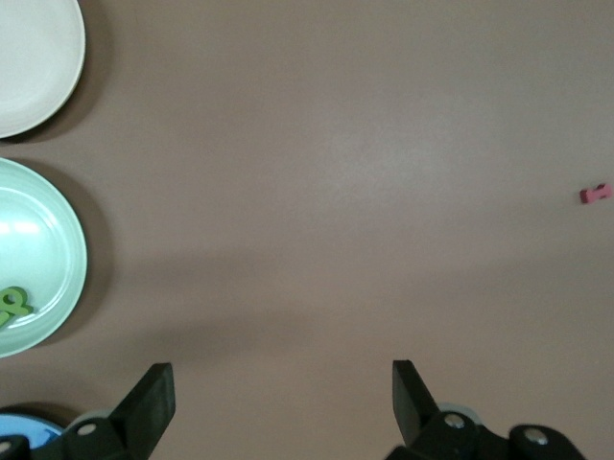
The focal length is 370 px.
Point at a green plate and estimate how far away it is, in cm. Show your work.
Pixel: (43, 251)
Opposite edges: (43, 178), (43, 338)
Size in pixels = 338 − 178 = 160 px
Real size ≈ 15.9 cm
Depth = focal length × real size / size in pixels = 370 × 15.9 / 160 = 36.8 cm
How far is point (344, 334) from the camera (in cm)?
41.8
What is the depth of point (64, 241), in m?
0.373
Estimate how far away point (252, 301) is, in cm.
40.6
